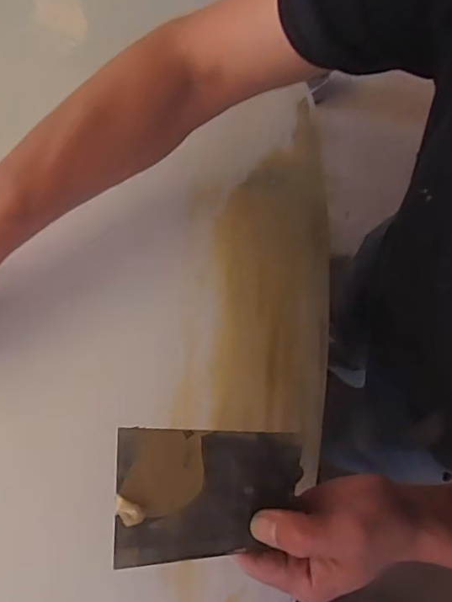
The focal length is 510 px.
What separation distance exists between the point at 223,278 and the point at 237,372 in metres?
0.100

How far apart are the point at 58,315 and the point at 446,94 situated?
1.185 ft

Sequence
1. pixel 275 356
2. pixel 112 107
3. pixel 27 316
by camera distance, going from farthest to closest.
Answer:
pixel 275 356 → pixel 27 316 → pixel 112 107

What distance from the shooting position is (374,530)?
0.329 m

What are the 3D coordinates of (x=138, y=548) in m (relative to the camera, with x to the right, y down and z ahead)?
(-0.049, 0.139, 0.288)

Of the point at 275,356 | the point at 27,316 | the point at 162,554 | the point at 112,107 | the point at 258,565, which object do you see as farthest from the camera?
the point at 275,356

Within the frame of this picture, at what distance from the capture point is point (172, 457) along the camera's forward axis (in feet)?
1.039

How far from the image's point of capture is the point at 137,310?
0.503m

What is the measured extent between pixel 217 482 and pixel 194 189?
32.5cm

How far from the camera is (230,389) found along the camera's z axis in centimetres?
48.0

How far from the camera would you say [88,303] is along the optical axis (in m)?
0.488

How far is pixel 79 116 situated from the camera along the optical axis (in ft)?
1.258

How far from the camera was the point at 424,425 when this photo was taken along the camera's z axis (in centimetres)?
59.9

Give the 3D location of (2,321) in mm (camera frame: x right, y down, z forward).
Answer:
(-198, 18, 453)

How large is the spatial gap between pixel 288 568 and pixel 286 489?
0.165 ft

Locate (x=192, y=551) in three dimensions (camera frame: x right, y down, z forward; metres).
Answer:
(-0.020, 0.150, 0.307)

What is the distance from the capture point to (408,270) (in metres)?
0.501

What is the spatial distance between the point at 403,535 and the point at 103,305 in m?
0.318

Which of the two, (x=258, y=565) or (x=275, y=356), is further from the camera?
(x=275, y=356)

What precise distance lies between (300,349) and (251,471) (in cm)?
20.4

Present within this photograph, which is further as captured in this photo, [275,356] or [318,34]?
[275,356]

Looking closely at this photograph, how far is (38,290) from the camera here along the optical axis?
1.540 feet
